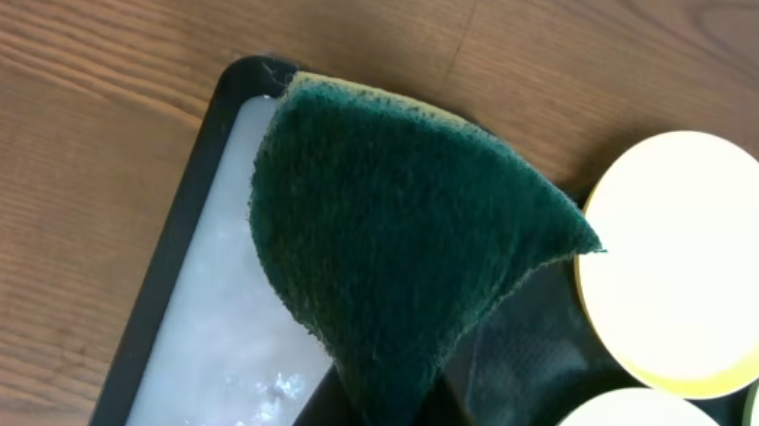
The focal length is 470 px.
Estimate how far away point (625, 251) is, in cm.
34.1
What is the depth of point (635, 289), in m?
0.34
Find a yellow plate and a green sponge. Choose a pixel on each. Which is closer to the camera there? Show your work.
Yellow plate: at (691, 286), depth ~ 35.0 cm
Green sponge: at (407, 219), depth ~ 6.6 cm
Compare the depths: 6.6 < 35.0
Closer: green sponge
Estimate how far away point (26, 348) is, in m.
0.26
